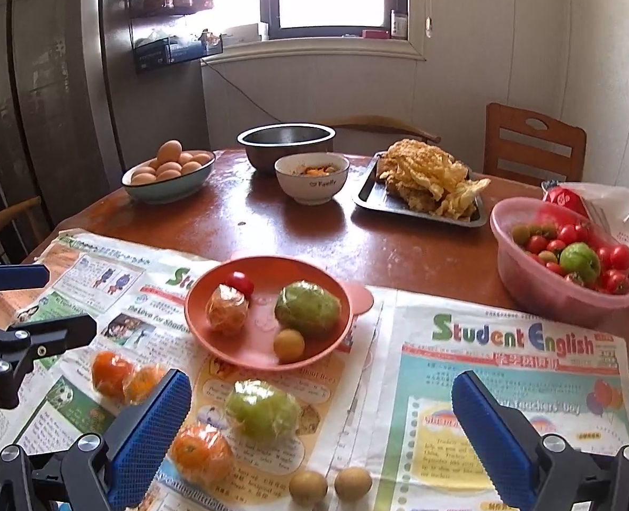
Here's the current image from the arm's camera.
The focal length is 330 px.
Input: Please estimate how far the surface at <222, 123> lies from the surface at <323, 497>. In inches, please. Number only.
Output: 56.2
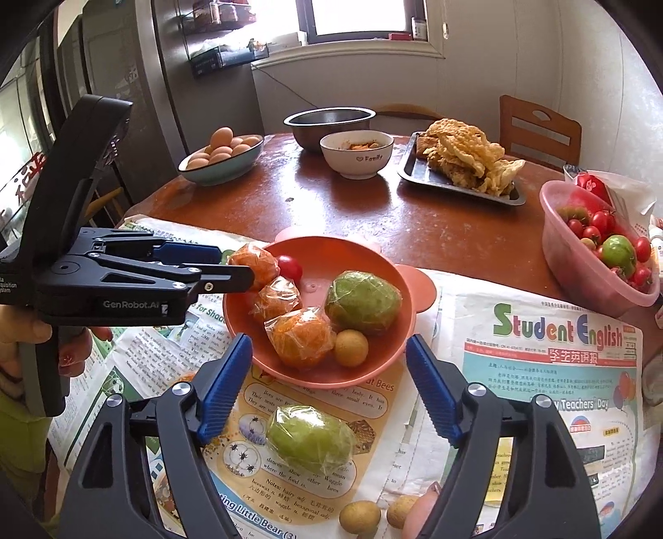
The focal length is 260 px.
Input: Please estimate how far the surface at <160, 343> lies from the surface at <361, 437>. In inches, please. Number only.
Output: 7.7
